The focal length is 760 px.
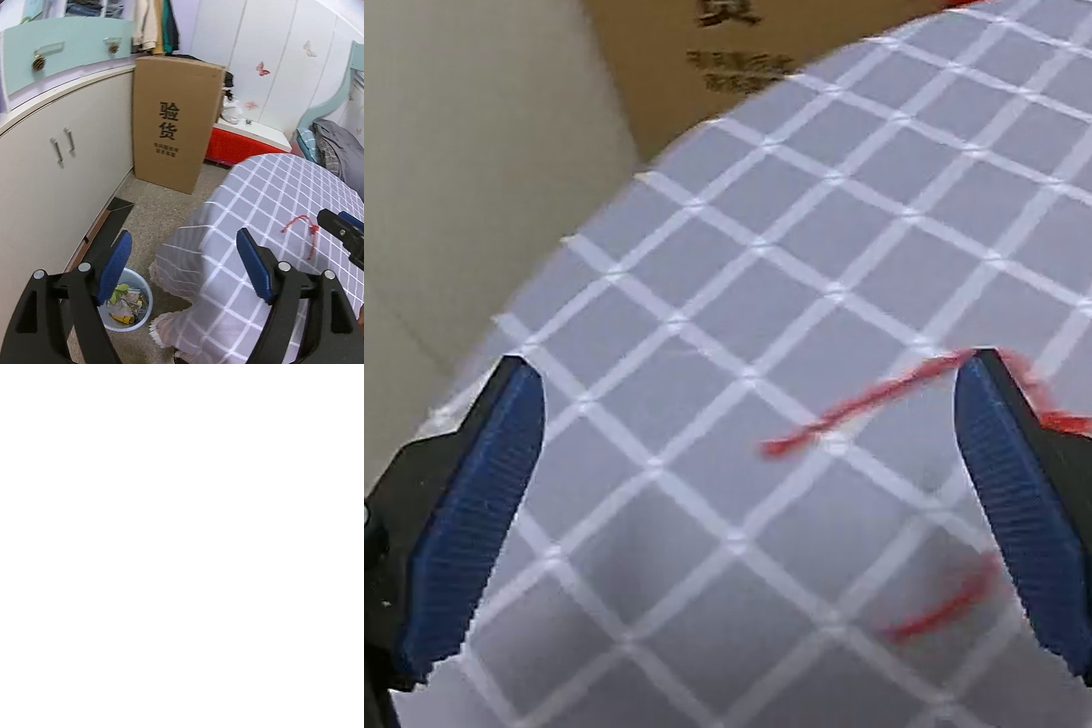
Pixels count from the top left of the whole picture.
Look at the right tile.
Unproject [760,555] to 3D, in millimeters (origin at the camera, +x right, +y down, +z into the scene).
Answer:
(8, 49, 190)

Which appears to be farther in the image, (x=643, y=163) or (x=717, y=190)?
(x=643, y=163)

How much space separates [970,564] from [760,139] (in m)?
0.177

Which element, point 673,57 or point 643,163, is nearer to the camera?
point 673,57

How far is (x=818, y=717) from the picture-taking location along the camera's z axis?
0.536 ft

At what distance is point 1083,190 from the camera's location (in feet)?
0.748

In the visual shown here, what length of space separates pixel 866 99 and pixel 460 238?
759 mm

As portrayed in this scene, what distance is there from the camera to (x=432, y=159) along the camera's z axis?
33.13 inches

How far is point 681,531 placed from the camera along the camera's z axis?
19.9 centimetres

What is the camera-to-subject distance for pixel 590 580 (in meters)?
0.196

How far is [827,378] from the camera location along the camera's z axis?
0.215 metres

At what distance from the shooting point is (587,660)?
7.21 inches

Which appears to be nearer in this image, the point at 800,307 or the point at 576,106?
the point at 800,307

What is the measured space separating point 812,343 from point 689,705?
0.109 metres

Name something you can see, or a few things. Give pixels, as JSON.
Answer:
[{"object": "red string", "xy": [875, 393]}]

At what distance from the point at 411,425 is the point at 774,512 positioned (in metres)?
0.843

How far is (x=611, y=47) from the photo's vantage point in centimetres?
103.1

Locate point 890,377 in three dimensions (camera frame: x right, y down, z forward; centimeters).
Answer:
(4.5, 0.4, 21.0)
